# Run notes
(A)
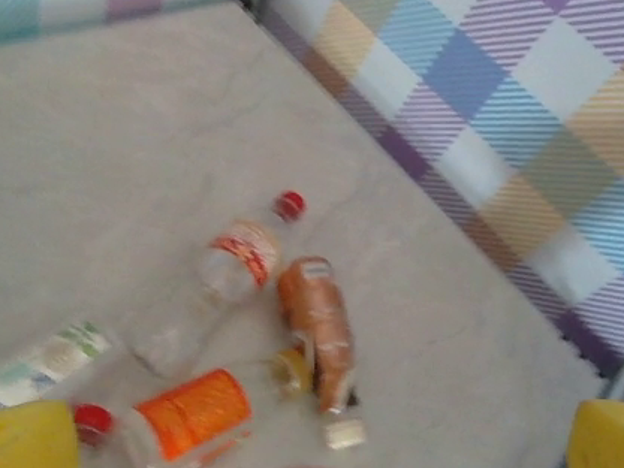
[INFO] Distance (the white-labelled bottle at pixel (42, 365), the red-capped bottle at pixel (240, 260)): 17.8 centimetres
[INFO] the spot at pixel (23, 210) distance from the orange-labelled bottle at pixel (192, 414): 25.2 centimetres
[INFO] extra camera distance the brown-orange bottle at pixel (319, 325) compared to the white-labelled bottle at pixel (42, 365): 11.6 centimetres
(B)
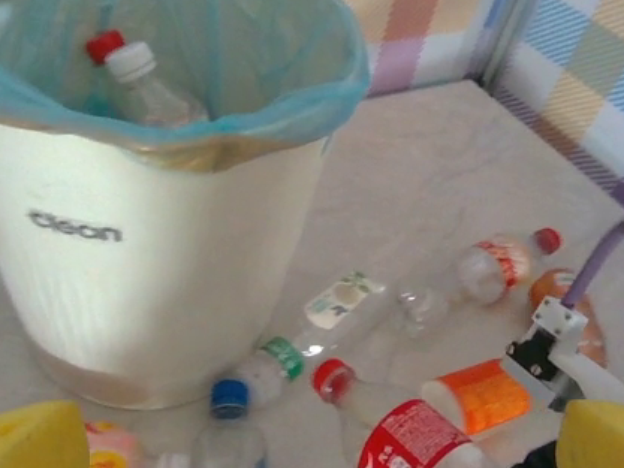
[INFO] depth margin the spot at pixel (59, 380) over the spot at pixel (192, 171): 20.0 centimetres
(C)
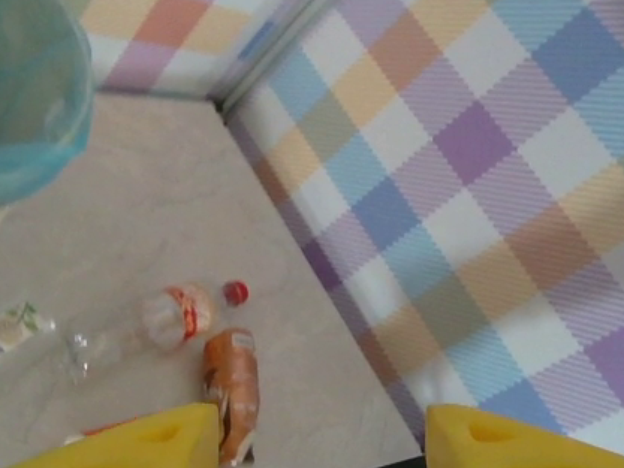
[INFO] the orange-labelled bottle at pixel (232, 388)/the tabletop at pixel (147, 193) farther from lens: the tabletop
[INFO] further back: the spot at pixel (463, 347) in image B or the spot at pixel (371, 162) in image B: the spot at pixel (371, 162) in image B
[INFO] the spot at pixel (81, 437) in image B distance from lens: 9.4 centimetres
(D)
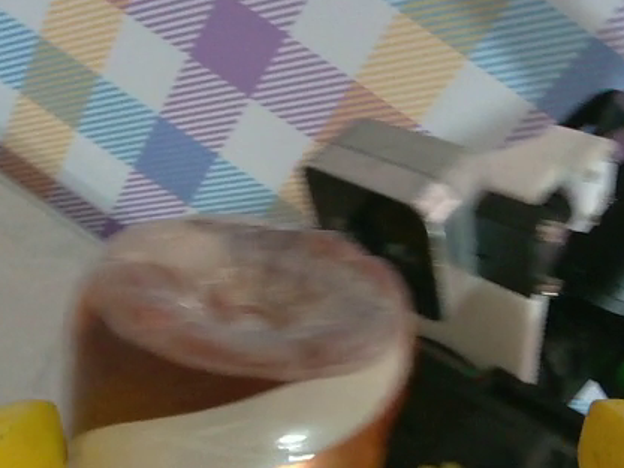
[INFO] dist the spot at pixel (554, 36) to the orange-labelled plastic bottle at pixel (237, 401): 60.5 centimetres
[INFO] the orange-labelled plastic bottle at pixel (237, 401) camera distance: 7.8 centimetres
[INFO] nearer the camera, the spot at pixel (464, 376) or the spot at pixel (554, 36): the spot at pixel (464, 376)
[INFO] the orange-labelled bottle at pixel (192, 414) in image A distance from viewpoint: 42.0 centimetres
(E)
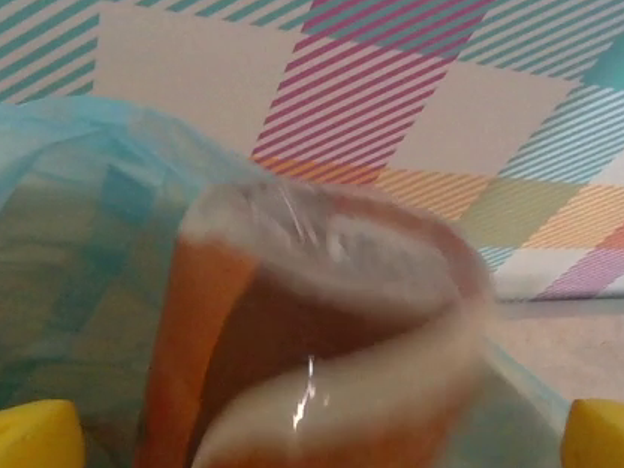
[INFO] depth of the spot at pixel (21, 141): 11.7 centimetres
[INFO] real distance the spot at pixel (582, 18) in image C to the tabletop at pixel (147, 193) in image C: 59.6 centimetres
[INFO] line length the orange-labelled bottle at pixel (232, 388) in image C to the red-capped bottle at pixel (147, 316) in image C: 11.5 centimetres
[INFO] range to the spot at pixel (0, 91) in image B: 26.7 centimetres
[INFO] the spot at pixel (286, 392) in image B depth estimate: 52.4 centimetres
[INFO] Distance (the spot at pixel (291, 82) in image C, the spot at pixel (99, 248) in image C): 46.8 centimetres
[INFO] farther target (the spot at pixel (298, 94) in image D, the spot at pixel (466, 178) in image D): the spot at pixel (298, 94) in image D
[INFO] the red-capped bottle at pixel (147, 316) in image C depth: 61.3 centimetres
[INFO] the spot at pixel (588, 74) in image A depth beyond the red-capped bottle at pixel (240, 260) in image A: 12.4 centimetres
